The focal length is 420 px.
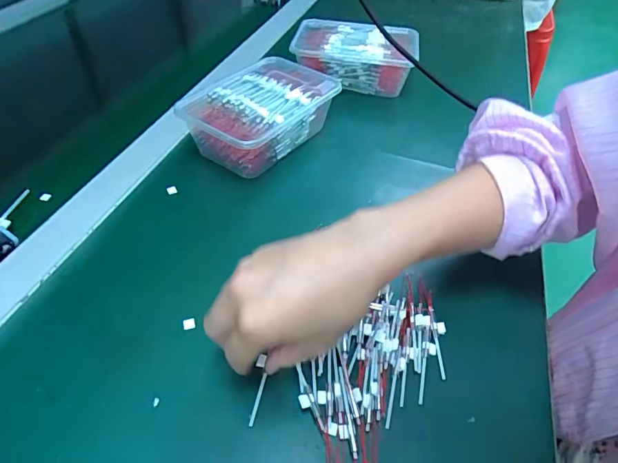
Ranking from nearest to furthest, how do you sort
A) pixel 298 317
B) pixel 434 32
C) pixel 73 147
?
pixel 298 317 → pixel 434 32 → pixel 73 147

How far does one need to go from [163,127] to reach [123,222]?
0.480 ft

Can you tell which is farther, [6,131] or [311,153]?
[6,131]

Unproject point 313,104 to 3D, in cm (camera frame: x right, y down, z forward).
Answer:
(0.5, -13.8, 45.2)

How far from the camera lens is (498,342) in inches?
12.79

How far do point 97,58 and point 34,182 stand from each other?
0.47 m

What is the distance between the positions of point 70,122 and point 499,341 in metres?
1.47

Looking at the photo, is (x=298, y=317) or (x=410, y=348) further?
(x=410, y=348)

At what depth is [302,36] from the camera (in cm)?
57.6

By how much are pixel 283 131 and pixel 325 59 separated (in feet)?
0.56

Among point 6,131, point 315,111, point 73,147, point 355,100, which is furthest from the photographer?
point 73,147

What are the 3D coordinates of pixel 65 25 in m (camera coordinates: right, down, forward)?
(-0.669, -0.567, 1.151)

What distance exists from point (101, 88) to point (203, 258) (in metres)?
1.18

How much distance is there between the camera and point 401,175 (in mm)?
474

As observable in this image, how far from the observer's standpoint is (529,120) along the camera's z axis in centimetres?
29.7

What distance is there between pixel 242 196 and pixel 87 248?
161mm

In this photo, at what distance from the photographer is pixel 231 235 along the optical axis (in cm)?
44.2

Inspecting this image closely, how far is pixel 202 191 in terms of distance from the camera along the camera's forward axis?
0.45 m

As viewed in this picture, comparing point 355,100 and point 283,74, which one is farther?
point 355,100

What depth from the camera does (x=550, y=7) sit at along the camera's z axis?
1.40m

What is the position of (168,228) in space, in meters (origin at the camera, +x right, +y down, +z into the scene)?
(-0.141, -0.003, 0.419)

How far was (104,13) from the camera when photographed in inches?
43.87

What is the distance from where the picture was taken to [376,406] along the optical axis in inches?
11.07
